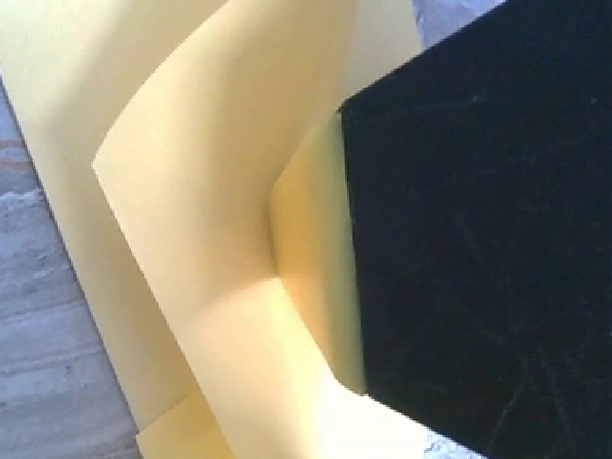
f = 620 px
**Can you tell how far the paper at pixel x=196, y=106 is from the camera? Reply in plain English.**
4.2 inches.

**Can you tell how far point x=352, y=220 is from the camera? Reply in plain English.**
3.0 inches.

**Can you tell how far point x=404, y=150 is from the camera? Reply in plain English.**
2.8 inches.

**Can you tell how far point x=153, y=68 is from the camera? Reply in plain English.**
4.0 inches.

